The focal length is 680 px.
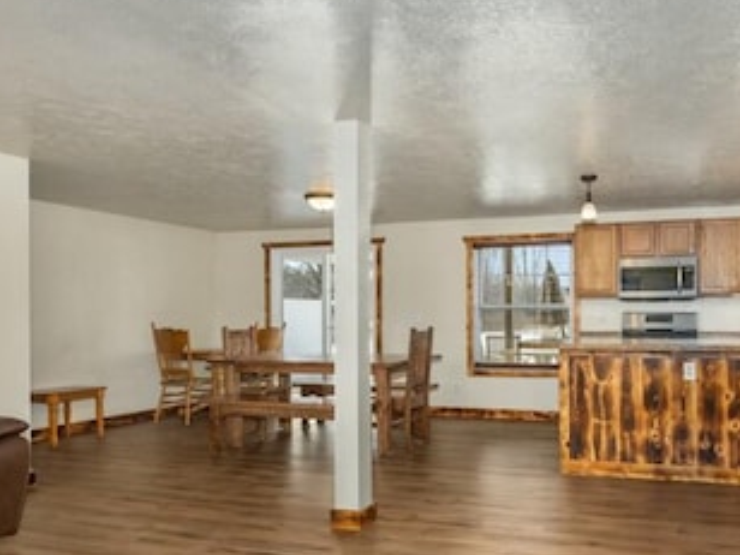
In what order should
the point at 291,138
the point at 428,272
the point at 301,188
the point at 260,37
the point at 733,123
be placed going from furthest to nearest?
1. the point at 428,272
2. the point at 301,188
3. the point at 291,138
4. the point at 733,123
5. the point at 260,37

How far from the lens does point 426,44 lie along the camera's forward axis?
2856mm

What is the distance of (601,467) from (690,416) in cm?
73

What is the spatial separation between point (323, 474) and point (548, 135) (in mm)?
2886

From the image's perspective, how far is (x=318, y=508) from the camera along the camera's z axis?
4.18 m

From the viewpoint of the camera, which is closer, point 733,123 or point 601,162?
point 733,123

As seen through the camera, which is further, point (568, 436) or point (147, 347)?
point (147, 347)

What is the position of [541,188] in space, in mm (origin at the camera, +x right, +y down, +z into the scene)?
(1522, -774, 5812)

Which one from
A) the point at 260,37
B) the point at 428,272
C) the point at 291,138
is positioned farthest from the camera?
the point at 428,272

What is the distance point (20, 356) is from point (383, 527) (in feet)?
10.4

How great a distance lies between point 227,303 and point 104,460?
360cm

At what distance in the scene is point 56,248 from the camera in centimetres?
739

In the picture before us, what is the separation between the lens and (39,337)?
719cm

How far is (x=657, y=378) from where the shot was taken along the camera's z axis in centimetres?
443

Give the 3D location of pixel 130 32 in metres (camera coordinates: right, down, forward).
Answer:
(-0.88, -0.94, 2.97)

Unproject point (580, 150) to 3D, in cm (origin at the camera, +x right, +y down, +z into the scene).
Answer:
(143, -86, 444)

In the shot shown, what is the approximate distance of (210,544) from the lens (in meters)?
3.62

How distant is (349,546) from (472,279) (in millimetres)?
4703

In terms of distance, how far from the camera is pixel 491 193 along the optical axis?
612 cm

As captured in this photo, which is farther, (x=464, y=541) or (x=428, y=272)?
(x=428, y=272)

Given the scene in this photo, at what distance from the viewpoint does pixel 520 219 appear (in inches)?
296

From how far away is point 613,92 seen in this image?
329 cm

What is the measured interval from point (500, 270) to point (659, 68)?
488 centimetres
